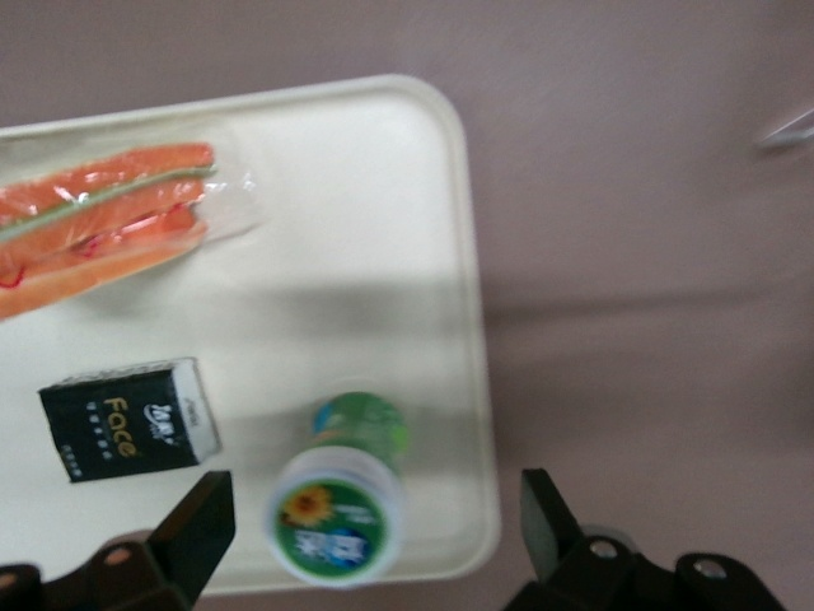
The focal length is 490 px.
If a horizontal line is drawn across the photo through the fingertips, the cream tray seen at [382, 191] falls above it.
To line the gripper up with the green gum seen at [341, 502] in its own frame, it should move 16 millimetres to the left and 21 millimetres down.
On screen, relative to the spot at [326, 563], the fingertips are higher.
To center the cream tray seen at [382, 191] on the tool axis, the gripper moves 6 millimetres to the left and 98 millimetres up.
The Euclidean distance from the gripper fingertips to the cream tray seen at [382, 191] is 143 millimetres.
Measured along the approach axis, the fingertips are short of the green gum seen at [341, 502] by 22 millimetres.
